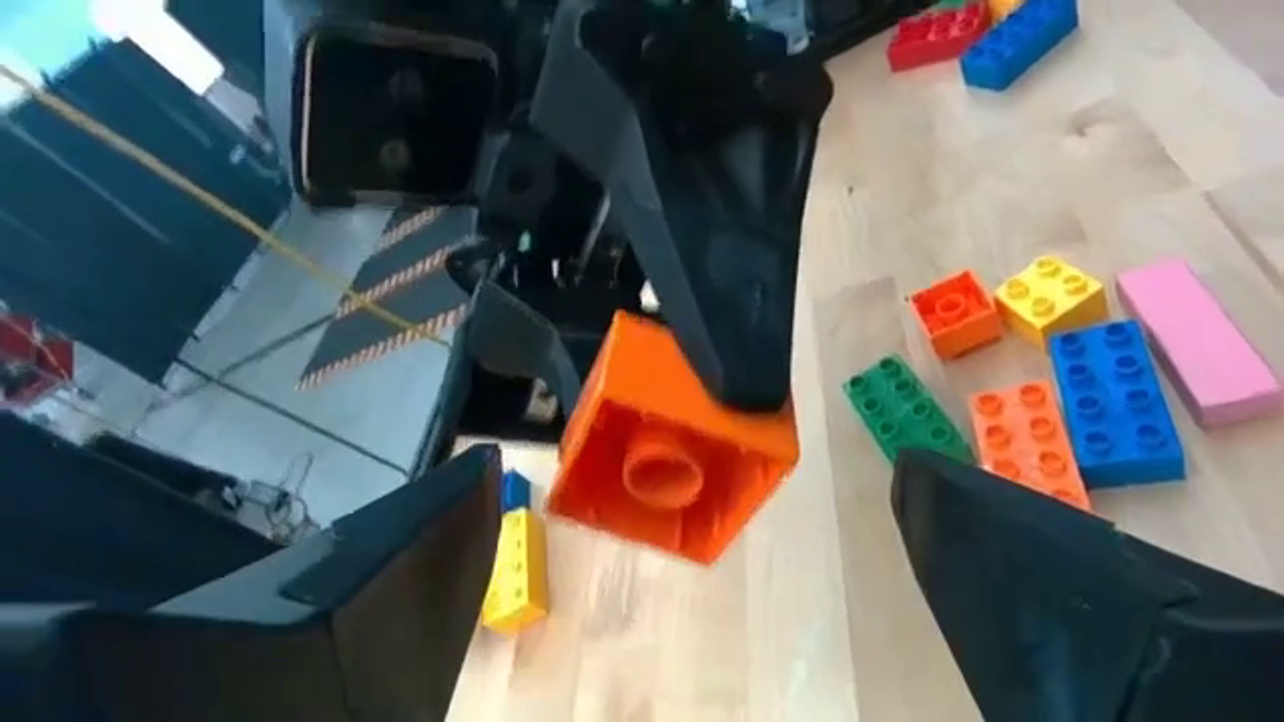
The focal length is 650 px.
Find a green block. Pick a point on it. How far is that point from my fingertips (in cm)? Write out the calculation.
Where the fingertips would meet: at (707, 481), depth: about 11.0 cm
Green block: at (897, 410), depth: about 29.7 cm
Forward = object depth - fingertip depth = 29.7 - 11.0 = 18.7 cm
Right of the fingertips: about 10.5 cm
Down from the fingertips: about 0.0 cm
Total distance = sqrt(forward^2 + right^2 + down^2) = sqrt(18.7^2 + 10.5^2 + 0.0^2) = 21.4 cm
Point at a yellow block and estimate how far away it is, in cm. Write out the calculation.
Location: (514, 608)
Opposite edges: (510, 632), (535, 516)
Span in the image = sqrt((535 - 510)^2 + (632 - 516)^2) = 119 px
Physical span: about 6.8 cm
Distance = focal length * physical span / span in the image = 650 * 6.8 / 119 = 37.1 cm
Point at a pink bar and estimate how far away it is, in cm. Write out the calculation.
Location: (1210, 359)
Opposite edges: (1149, 268), (1249, 418)
Span in the image = sqrt((1249 - 1149)^2 + (418 - 268)^2) = 180 px
Physical span: about 7.3 cm
Distance = focal length * physical span / span in the image = 650 * 7.3 / 180 = 26.4 cm
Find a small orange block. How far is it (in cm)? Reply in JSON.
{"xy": [675, 462], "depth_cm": 10.3}
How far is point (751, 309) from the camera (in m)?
0.106
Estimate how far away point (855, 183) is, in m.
0.441
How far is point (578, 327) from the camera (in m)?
0.157
